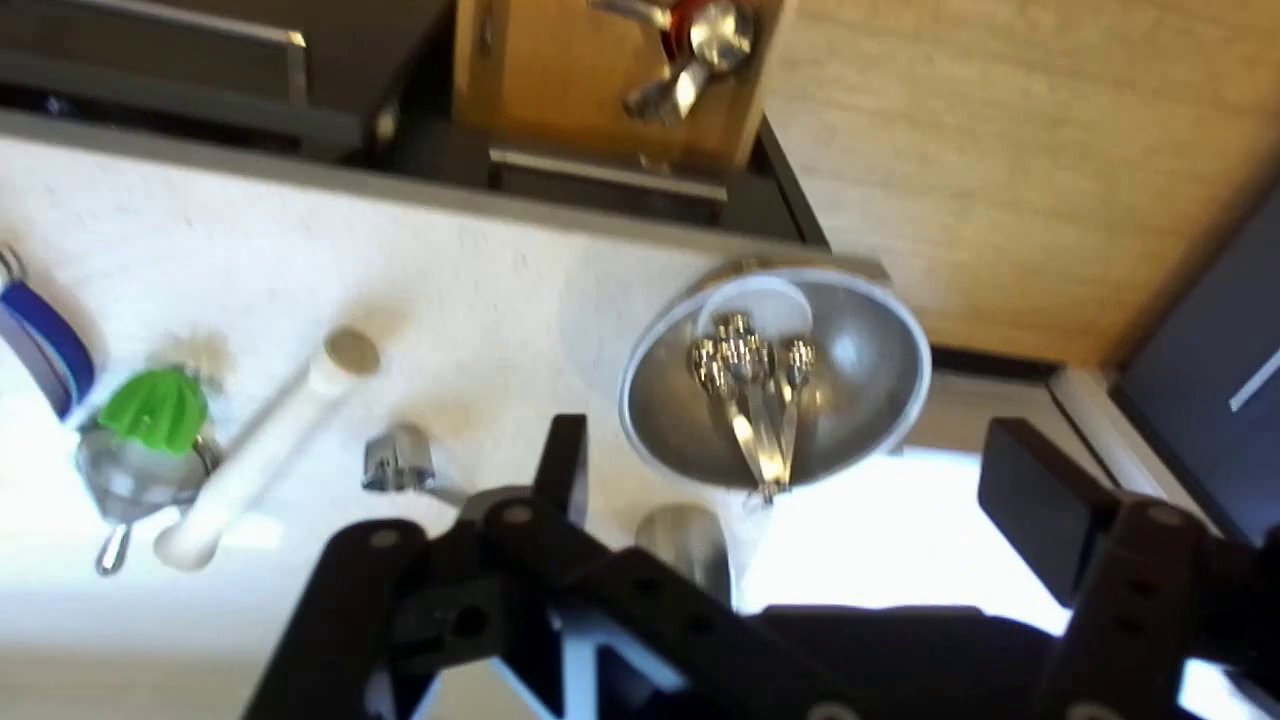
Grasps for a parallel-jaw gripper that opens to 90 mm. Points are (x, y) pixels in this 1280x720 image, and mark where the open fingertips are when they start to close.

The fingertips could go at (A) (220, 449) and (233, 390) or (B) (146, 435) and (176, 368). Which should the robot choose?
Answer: B

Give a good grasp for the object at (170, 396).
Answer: [[90, 387], [224, 424]]

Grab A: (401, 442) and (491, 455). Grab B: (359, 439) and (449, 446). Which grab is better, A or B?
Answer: B

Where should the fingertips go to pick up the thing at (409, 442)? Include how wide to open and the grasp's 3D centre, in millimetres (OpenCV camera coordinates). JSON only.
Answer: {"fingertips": [[353, 439], [451, 462]], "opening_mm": 74, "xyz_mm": [-185, 67, 562]}

